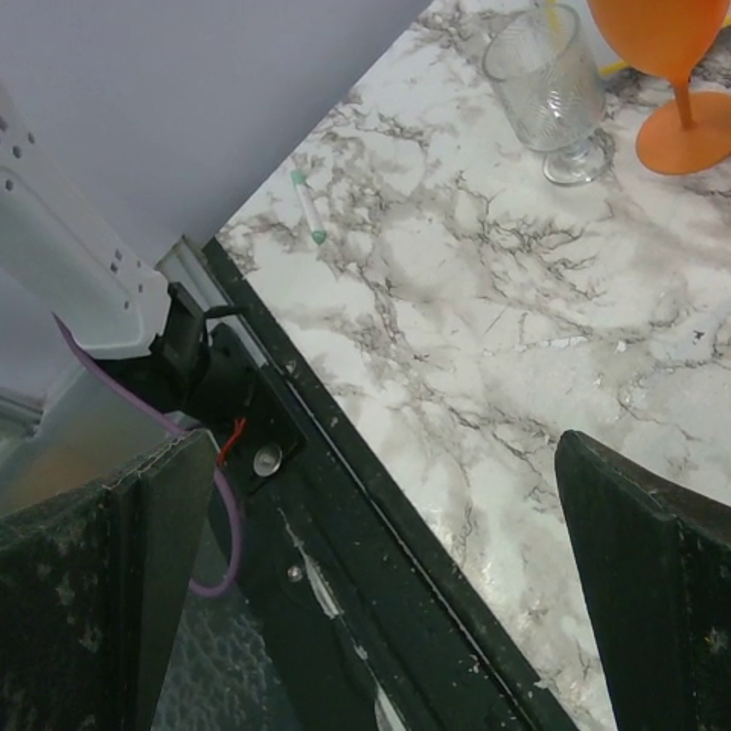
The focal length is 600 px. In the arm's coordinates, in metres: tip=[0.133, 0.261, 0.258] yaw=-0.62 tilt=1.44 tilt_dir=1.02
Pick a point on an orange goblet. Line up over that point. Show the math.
Orange goblet: pixel (661, 37)
Spot straight below the gripper: (614, 604)
Error right in the picture ≈ 0.110 m
Error up in the picture ≈ 0.271 m
Picture right, in the arm's axes = (cos(yaw), sin(yaw)) = (cos(-0.62), sin(-0.62)) = (0.814, -0.581)
Picture up, in the arm's axes = (-sin(yaw), cos(yaw)) = (0.581, 0.814)
Move = error right × picture right + error up × picture up = 0.110 × (0.814, -0.581) + 0.271 × (0.581, 0.814) = (0.247, 0.157) m
Goal = tip + move = (0.133, 0.261) + (0.247, 0.157) = (0.380, 0.418) m
Length of the move = √(0.247² + 0.157²) = 0.293 m
Lined up to begin with (within 0.02 m)? 0.293 ≥ 0.02, so no
